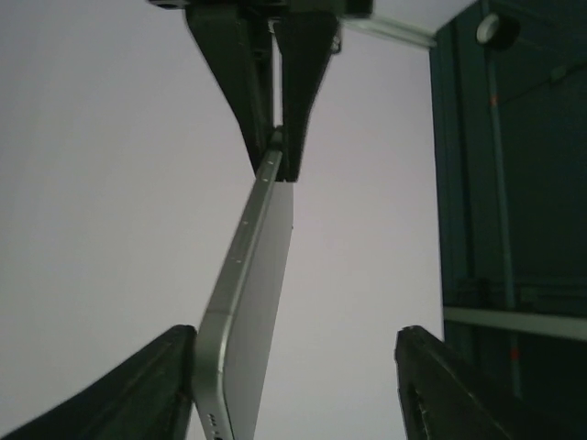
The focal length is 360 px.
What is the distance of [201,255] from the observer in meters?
0.574

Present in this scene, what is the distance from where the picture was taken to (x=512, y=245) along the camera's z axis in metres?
1.686

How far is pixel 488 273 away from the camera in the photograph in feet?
5.920

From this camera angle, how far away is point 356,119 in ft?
2.334

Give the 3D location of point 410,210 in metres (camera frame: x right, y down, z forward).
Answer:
(0.235, -0.016, 0.724)

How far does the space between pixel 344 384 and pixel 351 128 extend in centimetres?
47.0

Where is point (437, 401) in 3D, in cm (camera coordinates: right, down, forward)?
(2.8, 3.6, 7.0)

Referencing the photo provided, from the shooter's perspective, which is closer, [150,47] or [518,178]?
[150,47]

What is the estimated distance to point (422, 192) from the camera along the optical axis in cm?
74.1

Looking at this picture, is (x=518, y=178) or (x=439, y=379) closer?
(x=439, y=379)

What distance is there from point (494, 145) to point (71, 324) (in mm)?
1877

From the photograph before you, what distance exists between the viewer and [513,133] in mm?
1712

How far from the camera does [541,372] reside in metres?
1.488

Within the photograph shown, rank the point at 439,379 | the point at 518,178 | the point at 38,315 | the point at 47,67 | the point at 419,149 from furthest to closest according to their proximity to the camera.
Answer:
the point at 518,178 → the point at 419,149 → the point at 47,67 → the point at 38,315 → the point at 439,379

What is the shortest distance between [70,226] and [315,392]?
0.460 meters

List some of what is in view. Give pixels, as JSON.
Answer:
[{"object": "phone", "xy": [252, 312]}]

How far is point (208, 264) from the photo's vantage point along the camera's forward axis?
0.576 meters

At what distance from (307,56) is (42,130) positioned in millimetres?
545
